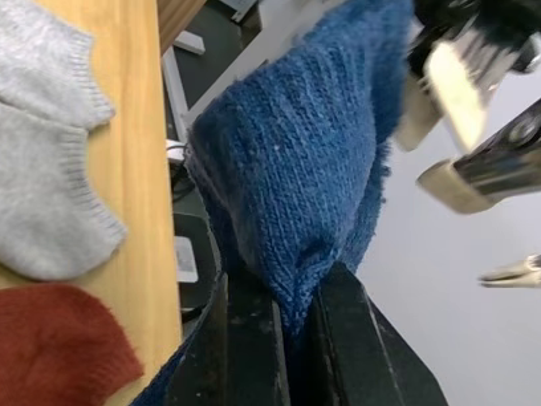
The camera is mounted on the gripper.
Of pixel 523,19 and pixel 389,336, nearest the camera position is pixel 389,336.
Seen from the camera, pixel 259,255 lies at a depth of 77 millimeters.
Out of pixel 308,40 and pixel 389,398, closest to the camera is pixel 389,398.
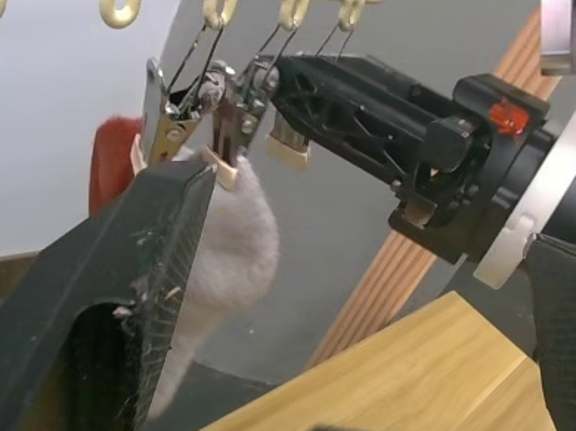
Of pixel 166,238 and pixel 501,138, nearest the camera position is pixel 166,238.
Seen from the camera, pixel 476,135 lies at a depth of 168 millimeters.
Out of pixel 446,335 and pixel 83,337, closest to the camera is pixel 83,337.
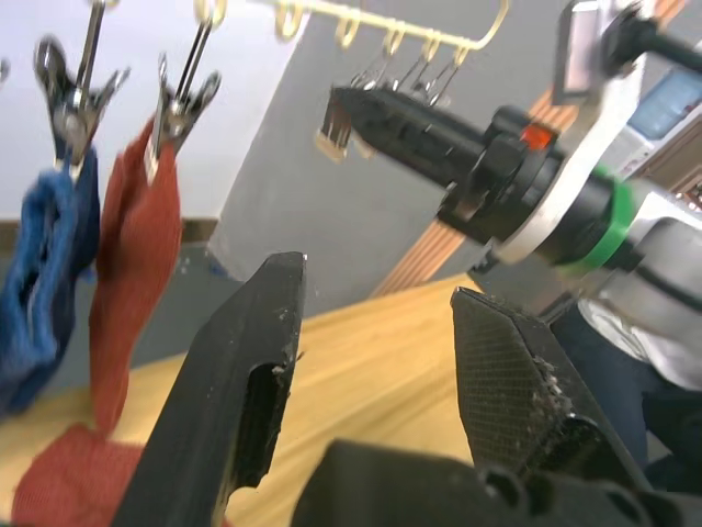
Of pixel 352,413 and pixel 102,505, nearest the camera position is pixel 102,505.
Seen from the camera, pixel 332,372 lies at a depth of 381 millimeters.
Out of pixel 621,115 and pixel 272,495, closest to the camera is pixel 621,115.
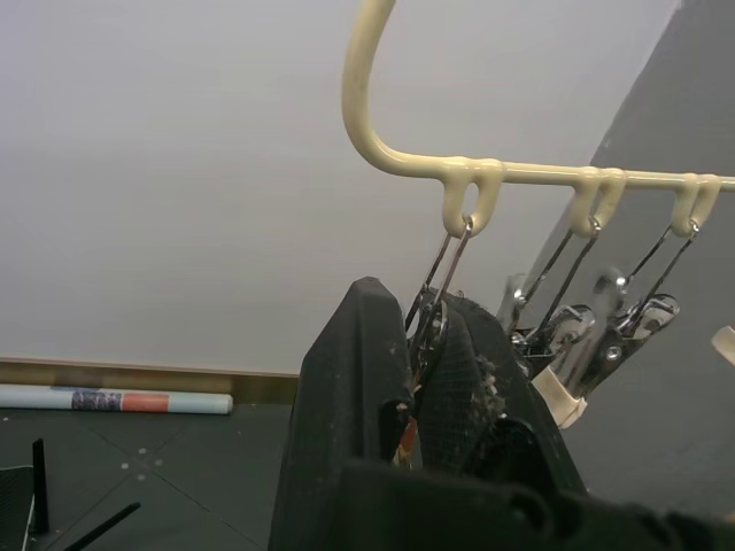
Of pixel 467,418 and pixel 655,70, nearest the camera position is pixel 467,418.
Seen from the camera, pixel 347,106 lies at a depth of 111 millimeters.
Out of pixel 487,434 and pixel 627,126, closest to the camera is pixel 487,434.
